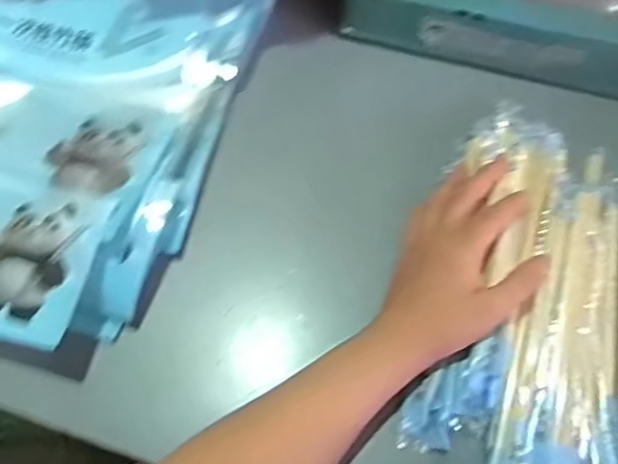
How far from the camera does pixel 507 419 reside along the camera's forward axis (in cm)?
44.2

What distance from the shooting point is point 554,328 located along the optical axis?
46.3cm

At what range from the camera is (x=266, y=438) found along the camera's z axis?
38.9cm

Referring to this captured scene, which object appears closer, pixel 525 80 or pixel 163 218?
pixel 163 218

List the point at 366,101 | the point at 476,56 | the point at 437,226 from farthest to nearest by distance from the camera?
the point at 366,101
the point at 476,56
the point at 437,226

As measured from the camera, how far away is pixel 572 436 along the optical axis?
43.9 centimetres

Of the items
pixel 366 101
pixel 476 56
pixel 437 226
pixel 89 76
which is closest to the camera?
pixel 437 226

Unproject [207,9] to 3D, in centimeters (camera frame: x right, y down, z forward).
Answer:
(-8.8, -19.3, 54.7)

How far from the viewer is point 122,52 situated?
539mm

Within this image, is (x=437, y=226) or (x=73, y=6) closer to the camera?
(x=437, y=226)

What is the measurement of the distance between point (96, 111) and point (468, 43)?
13.04 inches

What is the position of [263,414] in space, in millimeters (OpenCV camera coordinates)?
(-29, 114, 397)

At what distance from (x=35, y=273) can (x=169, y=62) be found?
0.21 metres

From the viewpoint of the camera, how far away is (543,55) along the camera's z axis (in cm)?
56.4

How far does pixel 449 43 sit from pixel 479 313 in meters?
0.27

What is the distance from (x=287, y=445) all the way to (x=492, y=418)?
0.15 metres

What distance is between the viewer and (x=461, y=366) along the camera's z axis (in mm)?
456

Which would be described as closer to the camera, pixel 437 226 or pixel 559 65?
pixel 437 226

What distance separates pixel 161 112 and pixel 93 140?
2.37 inches

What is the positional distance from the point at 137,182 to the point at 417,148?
0.31 meters

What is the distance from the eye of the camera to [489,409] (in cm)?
44.6

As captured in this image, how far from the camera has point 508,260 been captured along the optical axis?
1.576 feet

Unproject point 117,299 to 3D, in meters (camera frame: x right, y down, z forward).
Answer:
(-0.147, 0.052, 0.480)
